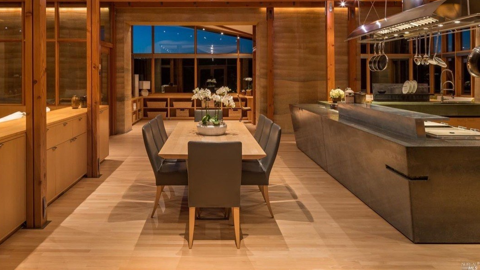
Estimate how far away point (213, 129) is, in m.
3.834
